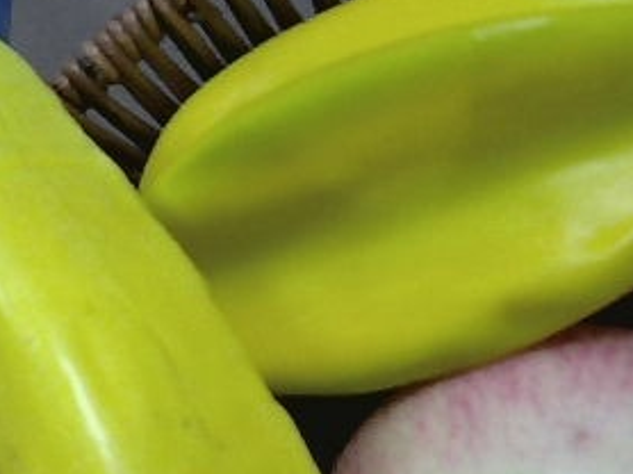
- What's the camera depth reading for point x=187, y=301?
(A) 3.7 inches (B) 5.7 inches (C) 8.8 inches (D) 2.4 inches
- B
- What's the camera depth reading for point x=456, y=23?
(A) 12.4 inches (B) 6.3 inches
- B
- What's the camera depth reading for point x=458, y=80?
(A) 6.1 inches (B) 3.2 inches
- A
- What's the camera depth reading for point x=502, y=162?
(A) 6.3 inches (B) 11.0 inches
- A
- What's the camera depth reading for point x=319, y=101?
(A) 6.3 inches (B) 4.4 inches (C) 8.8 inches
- A
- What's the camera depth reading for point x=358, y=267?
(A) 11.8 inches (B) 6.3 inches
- B
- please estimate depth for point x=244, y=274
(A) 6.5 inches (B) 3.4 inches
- A
